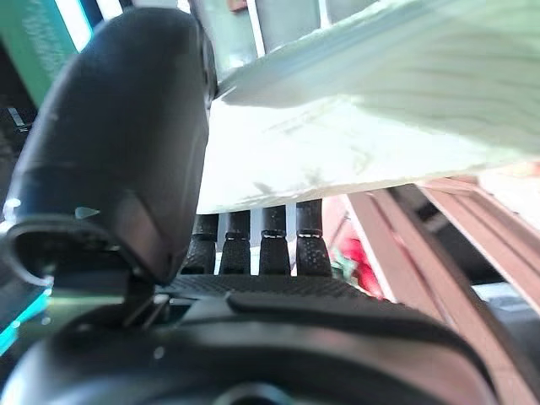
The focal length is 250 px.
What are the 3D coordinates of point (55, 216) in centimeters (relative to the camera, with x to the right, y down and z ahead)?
(-3.2, 0.3, 4.3)

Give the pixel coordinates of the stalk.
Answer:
(363, 117)

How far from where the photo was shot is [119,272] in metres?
0.05

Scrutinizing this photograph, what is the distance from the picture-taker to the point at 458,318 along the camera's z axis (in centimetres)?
28.9

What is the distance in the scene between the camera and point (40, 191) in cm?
4.3

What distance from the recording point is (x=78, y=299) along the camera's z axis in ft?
0.16

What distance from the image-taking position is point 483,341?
26.8 centimetres

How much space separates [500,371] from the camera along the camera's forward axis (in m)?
0.24

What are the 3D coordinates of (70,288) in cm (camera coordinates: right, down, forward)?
(-3.4, 1.7, 4.8)

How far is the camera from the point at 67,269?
5.0 centimetres

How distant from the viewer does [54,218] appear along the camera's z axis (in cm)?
4.3
